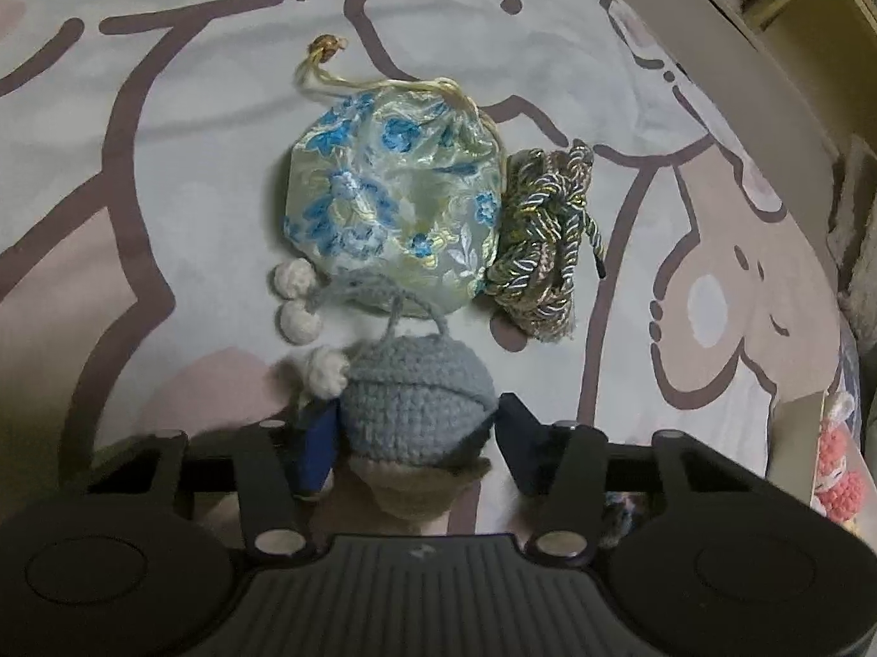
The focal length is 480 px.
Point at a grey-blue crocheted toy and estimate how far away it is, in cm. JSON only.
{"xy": [416, 399], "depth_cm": 12.2}
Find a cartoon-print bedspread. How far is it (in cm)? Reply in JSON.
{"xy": [108, 117], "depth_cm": 13.4}
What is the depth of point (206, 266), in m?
0.142
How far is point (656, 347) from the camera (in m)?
0.238
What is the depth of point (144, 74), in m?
0.147
